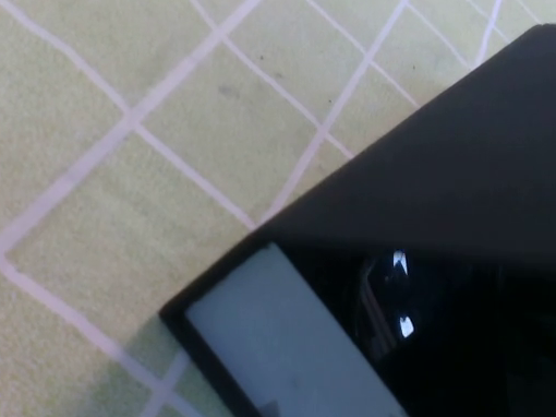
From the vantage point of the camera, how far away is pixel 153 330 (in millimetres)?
127

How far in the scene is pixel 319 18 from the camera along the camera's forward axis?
21.6 centimetres

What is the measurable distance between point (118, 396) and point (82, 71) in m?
0.071

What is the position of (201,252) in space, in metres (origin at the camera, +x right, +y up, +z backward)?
(-0.017, -0.010, -0.142)

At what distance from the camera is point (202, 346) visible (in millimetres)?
124

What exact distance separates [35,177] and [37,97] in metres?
0.019

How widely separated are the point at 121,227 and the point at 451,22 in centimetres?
19.0

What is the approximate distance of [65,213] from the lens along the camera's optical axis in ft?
0.415

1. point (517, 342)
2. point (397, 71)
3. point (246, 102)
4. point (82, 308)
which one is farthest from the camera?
point (397, 71)

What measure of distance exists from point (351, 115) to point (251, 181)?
53 millimetres

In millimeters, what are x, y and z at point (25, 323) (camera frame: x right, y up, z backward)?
(-44, -20, -113)

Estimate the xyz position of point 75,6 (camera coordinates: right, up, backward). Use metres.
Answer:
(-0.047, 0.047, -0.154)

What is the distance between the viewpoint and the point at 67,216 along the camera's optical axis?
12.6 cm

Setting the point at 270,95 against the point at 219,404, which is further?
the point at 270,95

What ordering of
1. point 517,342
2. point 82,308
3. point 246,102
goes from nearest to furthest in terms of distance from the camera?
point 517,342 < point 82,308 < point 246,102

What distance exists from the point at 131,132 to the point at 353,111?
0.263 ft

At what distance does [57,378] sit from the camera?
0.112m

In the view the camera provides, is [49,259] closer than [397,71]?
Yes

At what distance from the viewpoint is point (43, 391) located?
0.110m

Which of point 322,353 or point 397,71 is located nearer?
point 322,353

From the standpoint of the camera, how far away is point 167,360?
0.413ft

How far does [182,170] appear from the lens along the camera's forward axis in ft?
0.492

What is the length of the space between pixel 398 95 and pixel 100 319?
5.40 inches
